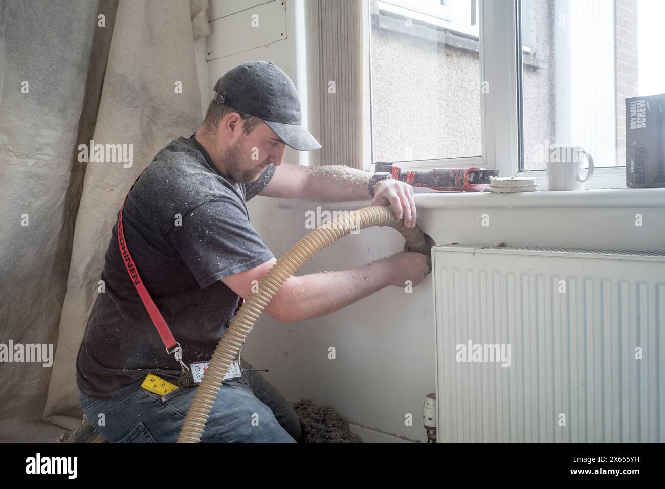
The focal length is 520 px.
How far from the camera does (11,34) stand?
167 centimetres

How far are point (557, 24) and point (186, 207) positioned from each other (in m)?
1.11

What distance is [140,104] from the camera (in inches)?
73.7

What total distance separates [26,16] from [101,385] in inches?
49.1

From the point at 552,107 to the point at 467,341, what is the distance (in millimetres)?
701

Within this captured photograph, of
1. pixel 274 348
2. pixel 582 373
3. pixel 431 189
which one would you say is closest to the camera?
pixel 582 373

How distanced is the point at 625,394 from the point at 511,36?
96 centimetres

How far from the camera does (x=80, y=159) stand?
1.86 meters

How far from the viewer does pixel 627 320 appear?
1026mm

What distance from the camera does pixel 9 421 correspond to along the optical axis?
1.83 meters

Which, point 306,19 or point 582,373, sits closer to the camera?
point 582,373

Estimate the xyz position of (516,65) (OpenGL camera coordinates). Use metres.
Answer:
(0.52, 0.50, -1.44)

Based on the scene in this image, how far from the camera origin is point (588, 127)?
4.50ft

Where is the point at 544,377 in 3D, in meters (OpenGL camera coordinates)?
(0.47, -0.30, -1.15)

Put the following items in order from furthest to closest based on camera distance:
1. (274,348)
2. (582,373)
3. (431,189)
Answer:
(274,348) → (431,189) → (582,373)

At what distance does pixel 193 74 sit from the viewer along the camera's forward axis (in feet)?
6.49

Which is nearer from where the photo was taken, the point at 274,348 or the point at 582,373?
the point at 582,373

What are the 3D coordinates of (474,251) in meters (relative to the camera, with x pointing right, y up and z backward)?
(0.34, -0.02, -1.24)

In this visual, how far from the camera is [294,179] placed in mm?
1657

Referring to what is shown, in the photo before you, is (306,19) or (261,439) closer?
(261,439)

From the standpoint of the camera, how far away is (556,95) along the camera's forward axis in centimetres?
142

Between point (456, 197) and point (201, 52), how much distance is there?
1.33 metres

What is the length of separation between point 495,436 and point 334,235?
2.07 feet
